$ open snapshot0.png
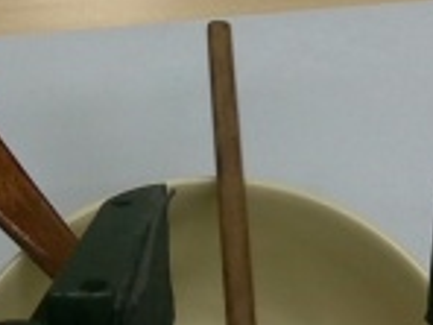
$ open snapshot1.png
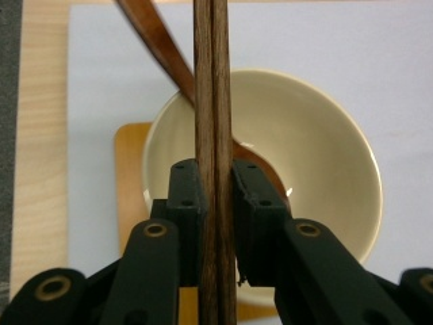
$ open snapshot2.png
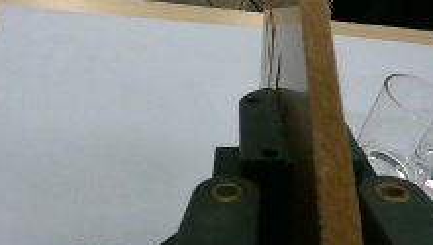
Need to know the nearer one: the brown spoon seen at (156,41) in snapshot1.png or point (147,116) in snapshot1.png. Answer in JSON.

{"result": "brown spoon seen at (156,41) in snapshot1.png"}

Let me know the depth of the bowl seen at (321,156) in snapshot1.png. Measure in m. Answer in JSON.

{"result_m": 0.187}

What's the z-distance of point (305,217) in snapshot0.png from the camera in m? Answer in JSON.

{"result_m": 0.165}

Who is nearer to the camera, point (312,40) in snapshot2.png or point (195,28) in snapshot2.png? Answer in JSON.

{"result": "point (312,40) in snapshot2.png"}

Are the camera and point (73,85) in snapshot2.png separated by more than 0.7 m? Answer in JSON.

{"result": false}

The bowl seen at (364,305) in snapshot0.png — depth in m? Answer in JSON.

{"result_m": 0.168}

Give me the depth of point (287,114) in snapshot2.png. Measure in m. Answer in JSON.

{"result_m": 0.088}

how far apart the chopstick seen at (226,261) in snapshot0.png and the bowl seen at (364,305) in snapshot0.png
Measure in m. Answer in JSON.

{"result_m": 0.048}

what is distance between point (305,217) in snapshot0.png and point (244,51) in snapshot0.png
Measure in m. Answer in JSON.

{"result_m": 0.137}

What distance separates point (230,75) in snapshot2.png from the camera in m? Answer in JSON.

{"result_m": 0.440}

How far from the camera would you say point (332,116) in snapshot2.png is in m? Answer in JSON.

{"result_m": 0.063}

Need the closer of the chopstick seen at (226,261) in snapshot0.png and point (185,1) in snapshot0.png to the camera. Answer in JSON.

{"result": "chopstick seen at (226,261) in snapshot0.png"}

